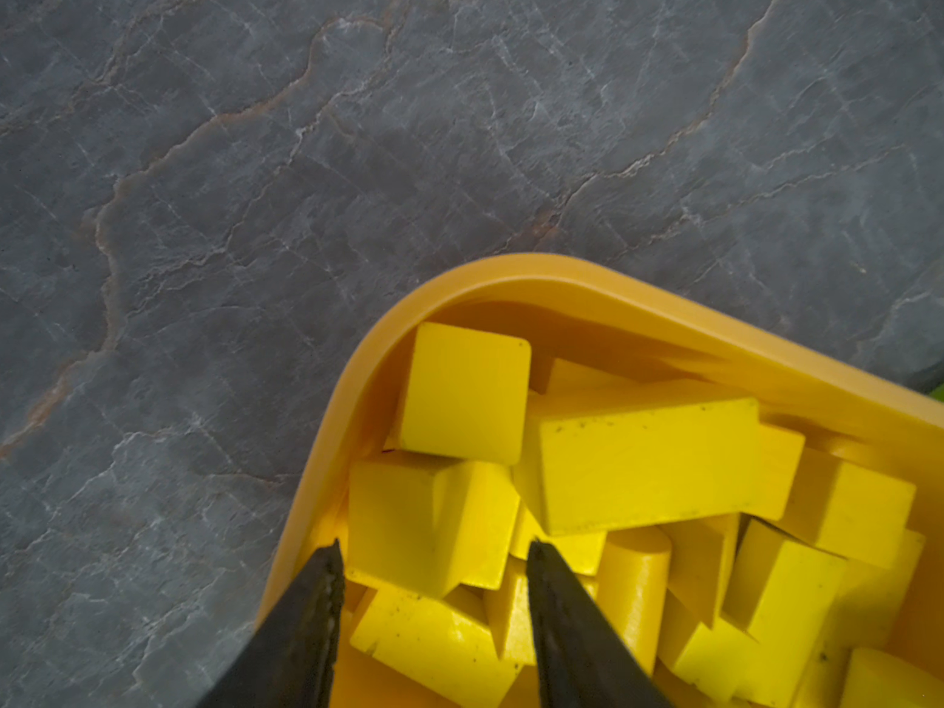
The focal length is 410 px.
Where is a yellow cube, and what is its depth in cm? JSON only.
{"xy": [848, 506], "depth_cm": 13.7}
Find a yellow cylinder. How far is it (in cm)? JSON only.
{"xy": [637, 549], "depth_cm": 13.4}
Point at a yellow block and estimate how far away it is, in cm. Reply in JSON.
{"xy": [646, 453], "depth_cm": 10.2}
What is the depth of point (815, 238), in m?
0.166
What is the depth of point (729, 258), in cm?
16.5
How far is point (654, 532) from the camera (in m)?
0.140
